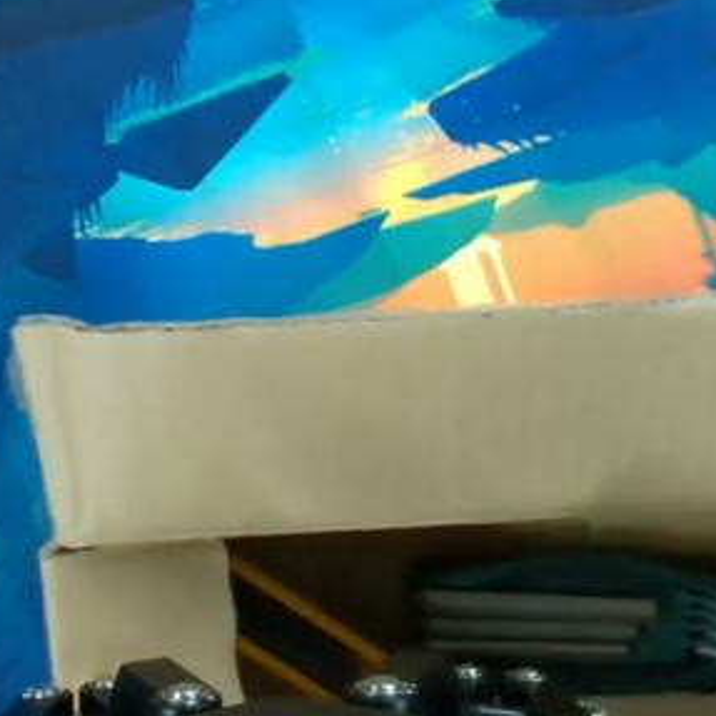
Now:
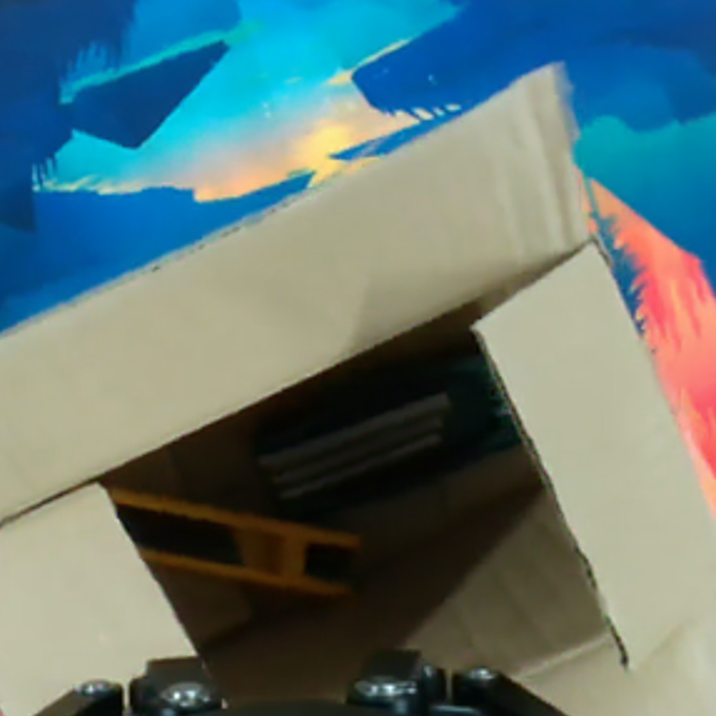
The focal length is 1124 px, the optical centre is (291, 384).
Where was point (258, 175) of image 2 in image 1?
[325, 217]
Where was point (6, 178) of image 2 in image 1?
[45, 225]
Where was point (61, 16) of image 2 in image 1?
[107, 49]
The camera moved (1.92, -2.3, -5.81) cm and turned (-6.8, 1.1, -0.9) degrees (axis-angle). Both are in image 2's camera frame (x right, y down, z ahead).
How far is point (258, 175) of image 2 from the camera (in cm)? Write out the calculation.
In image 1: (325, 217)
Lens distortion: small
Without the rotation = (325, 217) rotated by (6.8, -1.1, 0.9) degrees = (308, 78)
Disparity in y = 78 − 175 = -97 px
Pixels from centre = 78 − 384 = -306 px
Depth = (focal length × move down − pixels from centre × move ahead) / disparity = (1124 × (-2.3) − (-306) × (-5.81)) / (-97) = (-2585.2 − 1777.86) / (-97) = -4363.06 / (-97) = 45.0 cm
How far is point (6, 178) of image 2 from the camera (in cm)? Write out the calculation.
In image 1: (45, 225)
Lens distortion: small
Without the rotation = (45, 225) rotated by (6.8, -1.1, 0.9) degrees = (20, 81)
Disparity in y = 81 − 178 = -97 px
Pixels from centre = 81 − 384 = -303 px
Depth = (focal length × move down − pixels from centre × move ahead) / disparity = (1124 × (-2.3) − (-303) × (-5.81)) / (-97) = (-2585.2 − 1760.43) / (-97) = -4345.63 / (-97) = 44.8 cm
